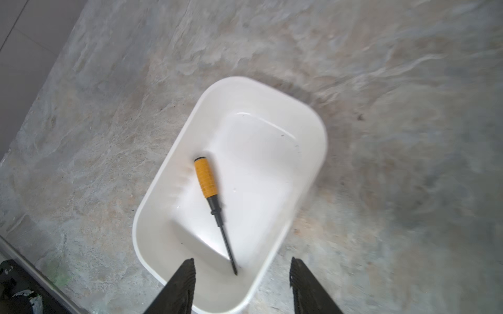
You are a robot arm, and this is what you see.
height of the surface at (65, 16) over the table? about 0 centimetres
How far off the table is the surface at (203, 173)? about 2 centimetres
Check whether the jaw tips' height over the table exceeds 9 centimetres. yes
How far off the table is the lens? about 26 centimetres
